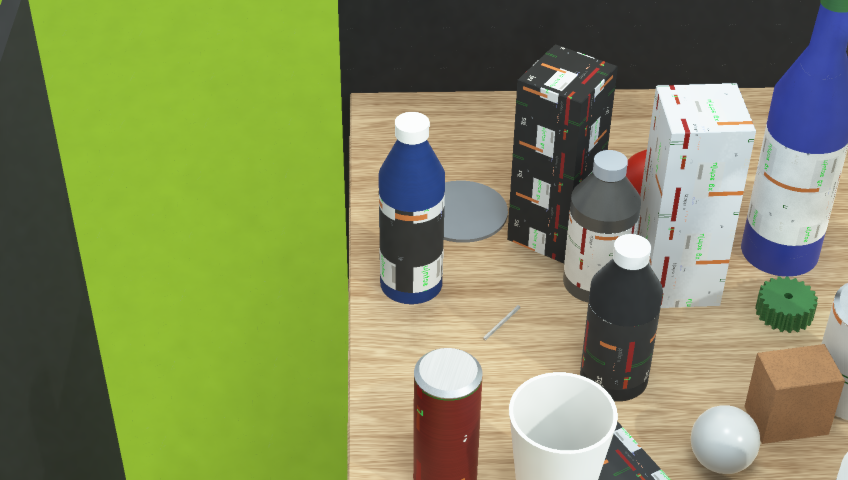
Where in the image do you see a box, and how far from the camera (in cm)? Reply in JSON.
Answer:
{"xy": [694, 188], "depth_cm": 123.3}

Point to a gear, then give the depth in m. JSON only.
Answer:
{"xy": [786, 304], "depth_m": 1.303}

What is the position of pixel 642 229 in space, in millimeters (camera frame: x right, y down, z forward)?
(206, -10, 1323)

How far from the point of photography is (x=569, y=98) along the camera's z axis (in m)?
1.25

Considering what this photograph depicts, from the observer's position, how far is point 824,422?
1.20 meters

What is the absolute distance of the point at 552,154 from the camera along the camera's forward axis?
1301 mm

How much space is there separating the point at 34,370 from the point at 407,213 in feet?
1.67

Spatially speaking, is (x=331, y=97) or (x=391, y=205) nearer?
(x=391, y=205)

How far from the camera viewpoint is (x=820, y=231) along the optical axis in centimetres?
133.7

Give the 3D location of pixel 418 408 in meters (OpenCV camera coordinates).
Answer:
(-0.004, 0.131, 1.093)

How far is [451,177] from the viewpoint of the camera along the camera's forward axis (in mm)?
1475

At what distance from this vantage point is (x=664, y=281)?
1.30 m

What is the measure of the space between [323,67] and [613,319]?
190.9 centimetres

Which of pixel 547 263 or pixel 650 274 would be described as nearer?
pixel 650 274

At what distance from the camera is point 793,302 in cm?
130.5

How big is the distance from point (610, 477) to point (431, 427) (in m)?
0.18

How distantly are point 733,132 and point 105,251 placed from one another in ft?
5.24

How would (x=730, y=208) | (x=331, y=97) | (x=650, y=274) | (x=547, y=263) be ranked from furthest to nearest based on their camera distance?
(x=331, y=97)
(x=547, y=263)
(x=730, y=208)
(x=650, y=274)

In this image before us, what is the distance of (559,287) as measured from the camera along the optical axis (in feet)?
4.43
